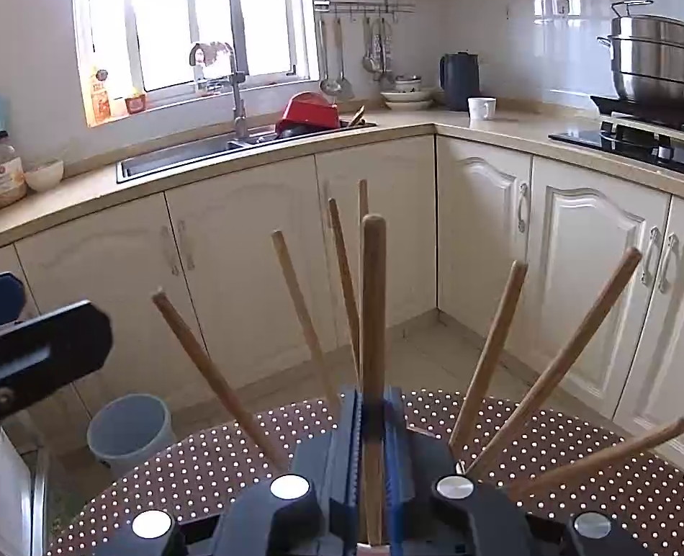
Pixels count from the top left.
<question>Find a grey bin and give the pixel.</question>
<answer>129,426</answer>
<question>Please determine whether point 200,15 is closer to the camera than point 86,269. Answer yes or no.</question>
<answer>no</answer>
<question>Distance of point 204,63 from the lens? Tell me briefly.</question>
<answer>Maybe 128.4 cm.</answer>
